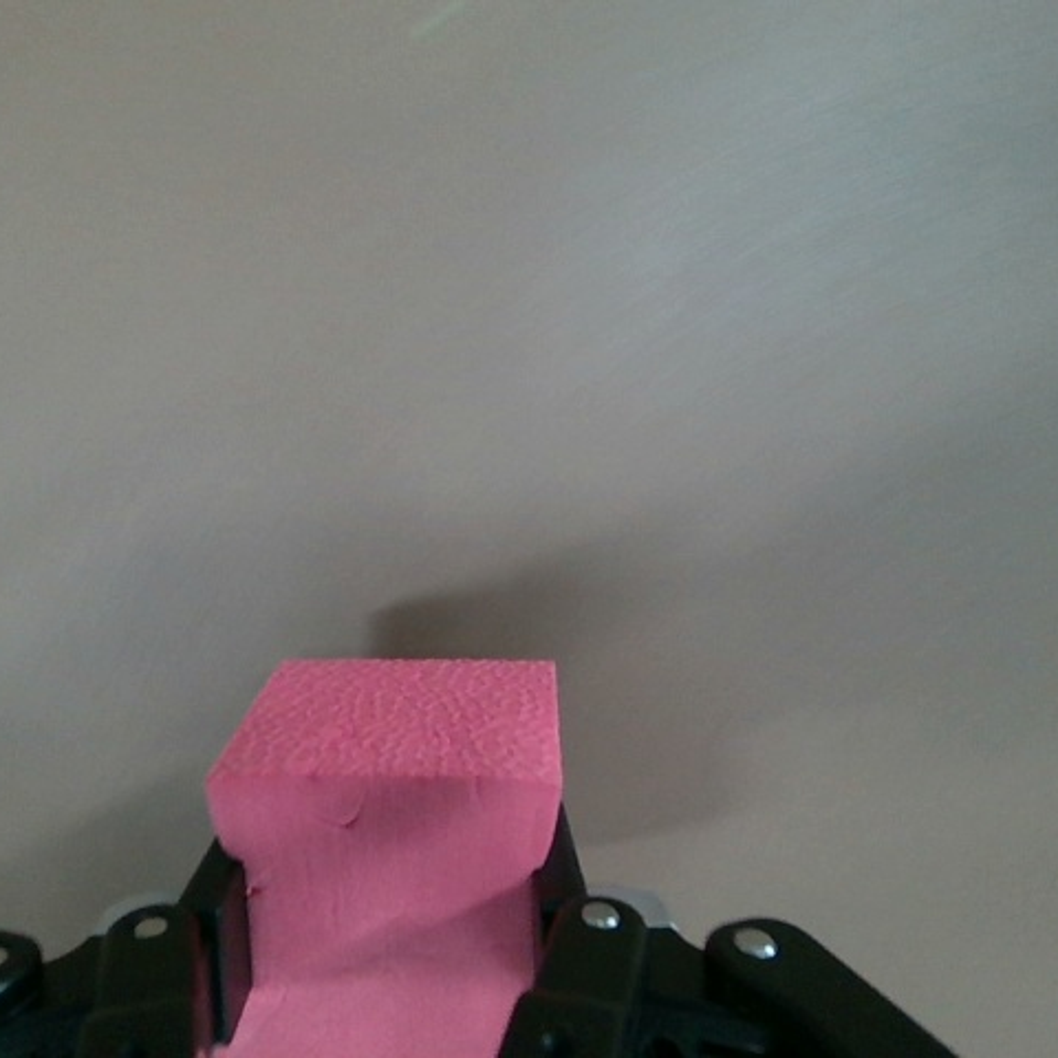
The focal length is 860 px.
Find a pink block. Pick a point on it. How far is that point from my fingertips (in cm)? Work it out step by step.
Where the fingertips would meet: at (396, 843), depth: about 16.4 cm
Pink block: at (386, 792), depth: about 12.6 cm
Ahead = object depth - fingertip depth = 12.6 - 16.4 = -3.8 cm
Right of the fingertips: about 0.1 cm
Down from the fingertips: about -2.1 cm
Total distance = sqrt(ahead^2 + right^2 + down^2) = sqrt((-3.8)^2 + 0.1^2 + (-2.1)^2) = 4.3 cm
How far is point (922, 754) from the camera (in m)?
0.202
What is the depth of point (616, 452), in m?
0.201
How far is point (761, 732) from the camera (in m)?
0.205
